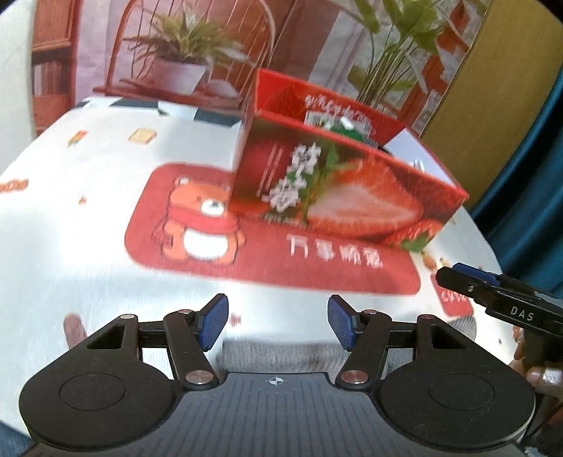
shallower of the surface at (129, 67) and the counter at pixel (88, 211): The counter at pixel (88, 211)
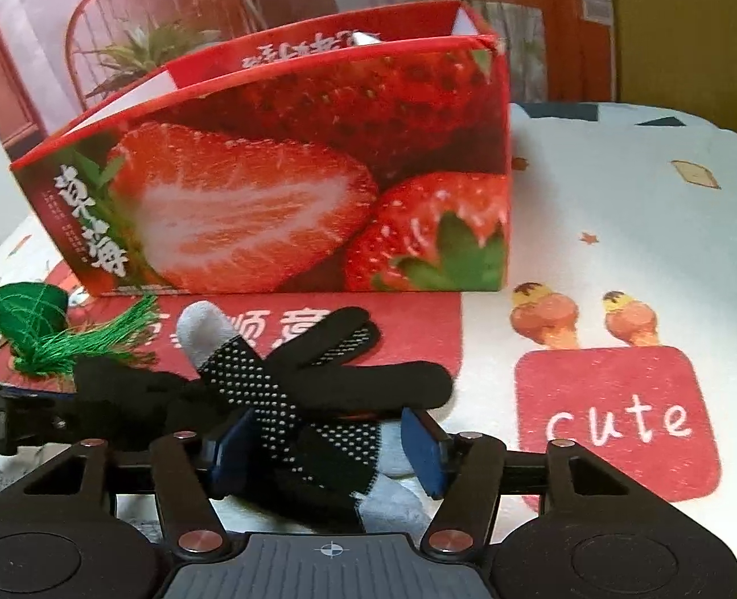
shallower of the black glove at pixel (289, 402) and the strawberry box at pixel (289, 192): The black glove
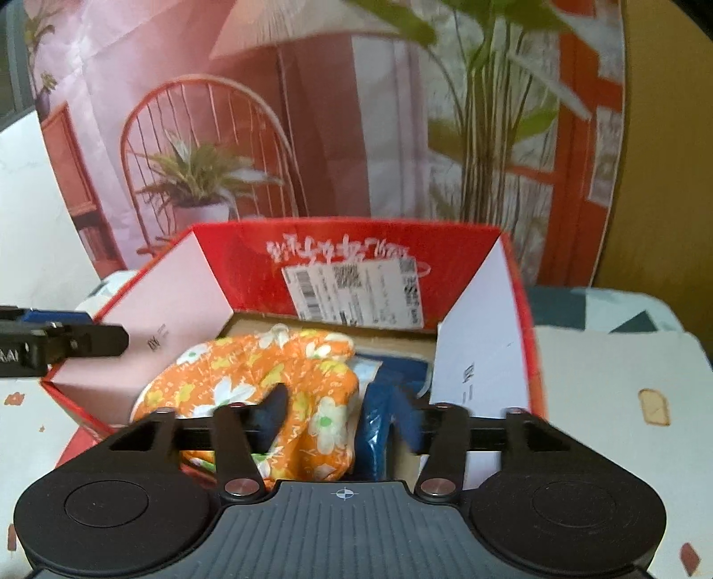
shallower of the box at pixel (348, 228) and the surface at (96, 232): The box at pixel (348, 228)
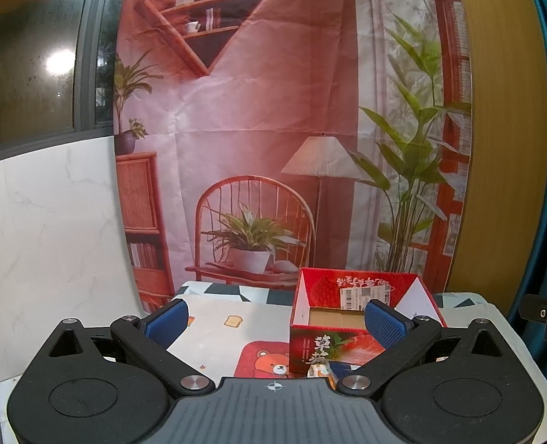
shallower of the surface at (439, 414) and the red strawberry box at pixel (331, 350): The surface at (439, 414)
